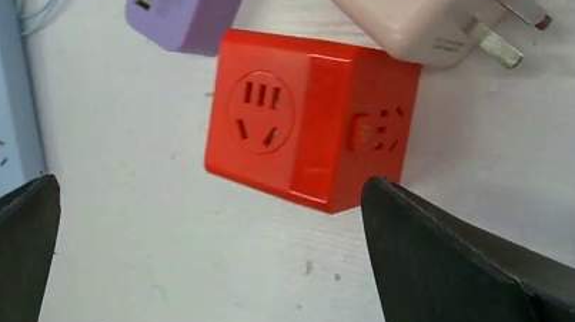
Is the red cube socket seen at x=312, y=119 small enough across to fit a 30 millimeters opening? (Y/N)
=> N
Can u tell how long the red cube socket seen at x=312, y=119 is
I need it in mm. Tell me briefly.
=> 81 millimeters.
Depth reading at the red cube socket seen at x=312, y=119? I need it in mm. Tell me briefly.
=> 193 millimeters, roughly.
